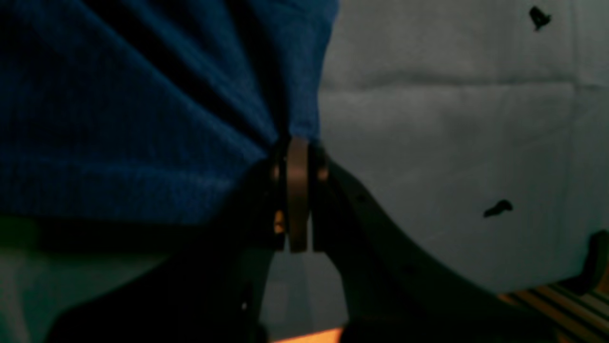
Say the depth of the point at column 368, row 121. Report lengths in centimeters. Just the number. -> 15.8
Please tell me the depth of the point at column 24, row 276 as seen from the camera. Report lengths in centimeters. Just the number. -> 12.3
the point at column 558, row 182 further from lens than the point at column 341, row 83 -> yep
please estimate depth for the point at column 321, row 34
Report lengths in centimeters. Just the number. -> 13.2
